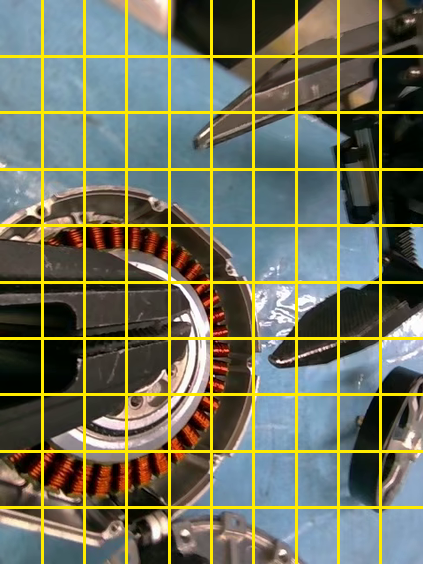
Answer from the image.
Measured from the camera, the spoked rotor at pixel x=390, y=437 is 7.6 inches away.
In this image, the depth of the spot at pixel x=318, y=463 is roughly 8.0 inches.
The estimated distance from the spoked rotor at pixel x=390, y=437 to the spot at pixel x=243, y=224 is 5.6 inches.
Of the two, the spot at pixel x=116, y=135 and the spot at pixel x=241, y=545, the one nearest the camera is the spot at pixel x=241, y=545.
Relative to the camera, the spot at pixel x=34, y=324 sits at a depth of 2.3 inches.
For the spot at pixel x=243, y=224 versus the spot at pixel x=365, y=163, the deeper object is the spot at pixel x=243, y=224.
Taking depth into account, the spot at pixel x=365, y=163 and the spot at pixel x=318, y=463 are 6.6 inches apart.
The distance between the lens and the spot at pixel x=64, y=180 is 5.0 inches.
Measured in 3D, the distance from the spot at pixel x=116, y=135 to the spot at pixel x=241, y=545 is 6.0 inches.
